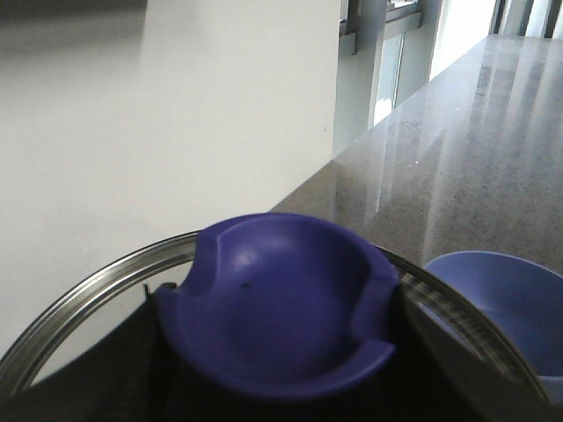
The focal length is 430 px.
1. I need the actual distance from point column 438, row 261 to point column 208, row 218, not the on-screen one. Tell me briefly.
Somewhere around 24.7 centimeters.
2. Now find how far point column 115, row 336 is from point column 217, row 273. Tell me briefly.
Approximately 2.9 centimeters.
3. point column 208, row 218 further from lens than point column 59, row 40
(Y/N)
Y
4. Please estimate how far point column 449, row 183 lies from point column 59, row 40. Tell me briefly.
Best guess: 58.1 centimeters.
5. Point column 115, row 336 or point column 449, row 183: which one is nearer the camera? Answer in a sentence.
That's point column 115, row 336.
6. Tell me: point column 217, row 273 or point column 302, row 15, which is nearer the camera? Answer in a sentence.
I'd say point column 217, row 273.
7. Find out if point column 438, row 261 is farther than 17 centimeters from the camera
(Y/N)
Y
